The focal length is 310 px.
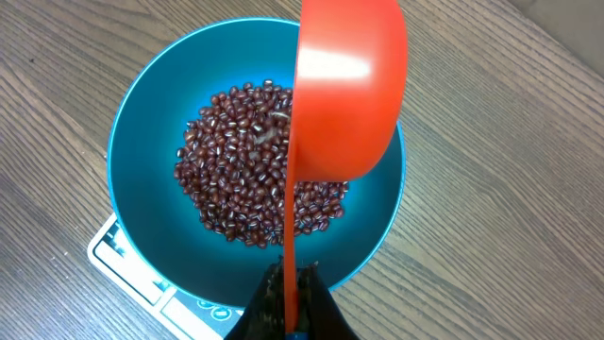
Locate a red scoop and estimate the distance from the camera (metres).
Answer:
(349, 93), 0.093 metres

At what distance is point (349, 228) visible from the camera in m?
0.205

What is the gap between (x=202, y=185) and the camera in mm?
216

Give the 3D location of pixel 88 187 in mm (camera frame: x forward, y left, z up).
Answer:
(264, 183, -16)

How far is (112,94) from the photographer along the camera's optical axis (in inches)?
10.81

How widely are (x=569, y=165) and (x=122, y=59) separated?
426 millimetres

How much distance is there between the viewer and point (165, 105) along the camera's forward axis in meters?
0.200

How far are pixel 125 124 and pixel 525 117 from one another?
1.095 ft

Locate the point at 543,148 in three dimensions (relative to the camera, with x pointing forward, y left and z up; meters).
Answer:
(0.284, -0.228, 0.019)

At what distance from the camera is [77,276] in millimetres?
255

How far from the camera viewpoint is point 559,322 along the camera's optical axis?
0.873 ft

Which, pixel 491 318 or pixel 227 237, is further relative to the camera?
pixel 491 318

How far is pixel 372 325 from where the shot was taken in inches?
10.24

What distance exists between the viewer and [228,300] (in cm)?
16.3

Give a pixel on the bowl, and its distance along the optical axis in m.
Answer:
(124, 161), 0.175 m

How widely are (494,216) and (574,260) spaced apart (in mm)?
80

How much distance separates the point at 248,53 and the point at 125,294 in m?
0.220

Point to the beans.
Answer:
(241, 179)

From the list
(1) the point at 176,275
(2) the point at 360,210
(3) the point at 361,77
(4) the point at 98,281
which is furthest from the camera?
(4) the point at 98,281

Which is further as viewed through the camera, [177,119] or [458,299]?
[458,299]
